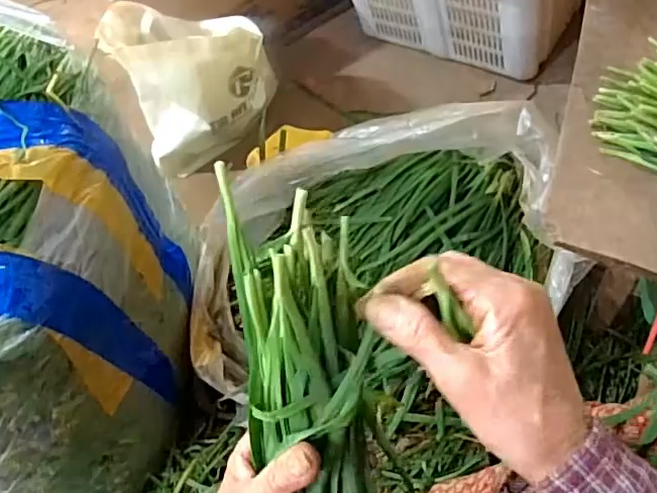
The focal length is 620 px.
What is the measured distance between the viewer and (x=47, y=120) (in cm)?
57.9

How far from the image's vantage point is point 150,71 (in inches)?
39.71

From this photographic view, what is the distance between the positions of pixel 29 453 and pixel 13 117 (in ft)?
1.12

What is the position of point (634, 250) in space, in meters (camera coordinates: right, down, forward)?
(0.272, -0.005, 0.505)

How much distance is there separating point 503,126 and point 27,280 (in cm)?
52.9

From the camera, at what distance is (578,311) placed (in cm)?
83.7

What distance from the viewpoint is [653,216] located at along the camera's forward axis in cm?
52.0

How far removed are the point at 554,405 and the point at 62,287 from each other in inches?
17.48

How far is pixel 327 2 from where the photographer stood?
1288 millimetres

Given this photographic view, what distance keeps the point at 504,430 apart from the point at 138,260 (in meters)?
0.51

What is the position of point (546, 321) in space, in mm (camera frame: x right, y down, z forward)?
(101, 31, 273)

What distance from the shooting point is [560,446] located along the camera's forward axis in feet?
0.82

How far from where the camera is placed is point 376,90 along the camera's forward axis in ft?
3.96

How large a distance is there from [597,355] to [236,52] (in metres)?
0.70

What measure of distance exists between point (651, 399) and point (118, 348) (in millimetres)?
514

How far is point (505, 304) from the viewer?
0.892 feet

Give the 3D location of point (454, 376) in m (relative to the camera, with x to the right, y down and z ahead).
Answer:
(0.058, 0.057, 0.272)

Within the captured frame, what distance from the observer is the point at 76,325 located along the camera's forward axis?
0.54 m
